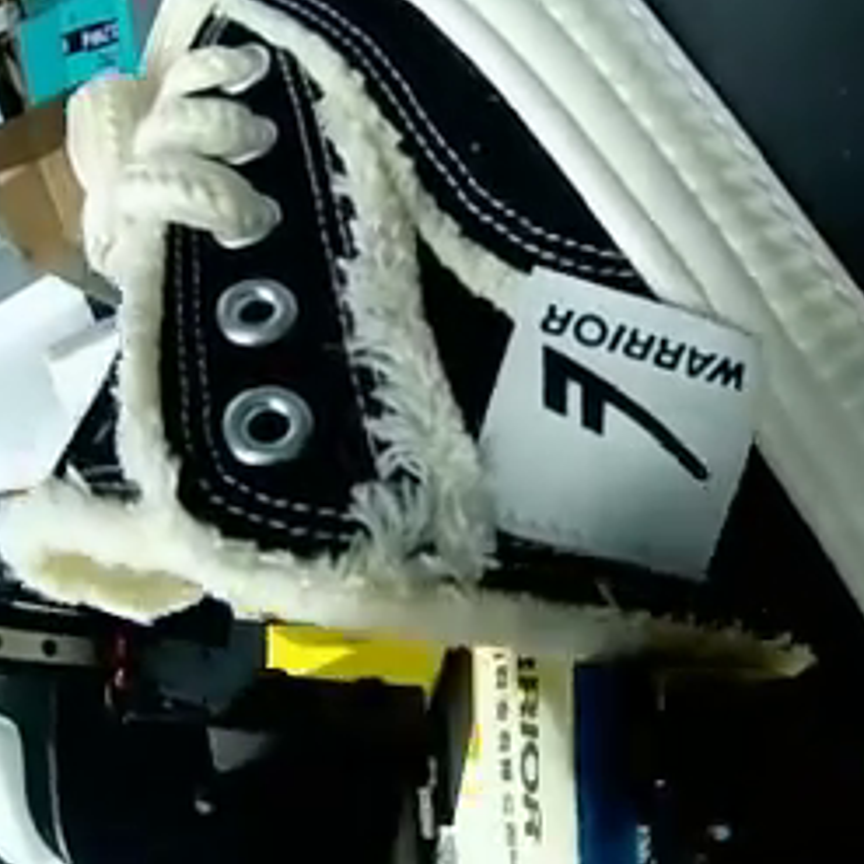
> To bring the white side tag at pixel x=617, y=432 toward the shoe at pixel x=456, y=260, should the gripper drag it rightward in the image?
no
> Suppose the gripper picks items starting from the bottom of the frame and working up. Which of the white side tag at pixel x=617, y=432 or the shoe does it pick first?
the white side tag
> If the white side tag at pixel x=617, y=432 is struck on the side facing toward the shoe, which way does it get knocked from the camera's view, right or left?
right
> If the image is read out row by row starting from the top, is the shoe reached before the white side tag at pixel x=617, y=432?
yes
